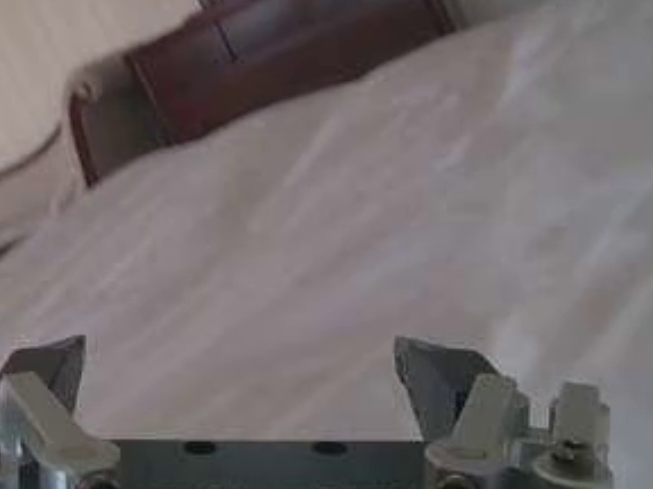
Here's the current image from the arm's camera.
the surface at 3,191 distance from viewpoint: 397cm
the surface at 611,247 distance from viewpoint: 52cm
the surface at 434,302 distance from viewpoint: 57cm
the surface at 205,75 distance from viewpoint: 322cm
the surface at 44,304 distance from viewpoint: 100cm
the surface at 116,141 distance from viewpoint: 330cm
